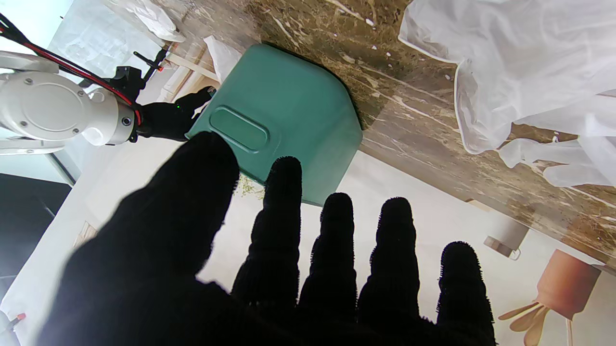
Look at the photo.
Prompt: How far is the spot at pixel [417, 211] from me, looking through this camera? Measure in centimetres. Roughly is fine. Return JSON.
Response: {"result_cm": 57}

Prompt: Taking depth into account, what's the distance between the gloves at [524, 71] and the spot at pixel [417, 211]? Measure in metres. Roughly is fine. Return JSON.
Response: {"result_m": 0.49}

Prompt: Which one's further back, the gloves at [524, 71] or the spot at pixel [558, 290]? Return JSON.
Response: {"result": "spot at pixel [558, 290]"}

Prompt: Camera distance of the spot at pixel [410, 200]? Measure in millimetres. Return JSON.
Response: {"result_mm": 576}

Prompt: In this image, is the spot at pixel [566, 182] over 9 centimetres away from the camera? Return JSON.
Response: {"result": true}

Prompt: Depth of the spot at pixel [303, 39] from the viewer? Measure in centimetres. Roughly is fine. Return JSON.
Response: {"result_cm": 26}

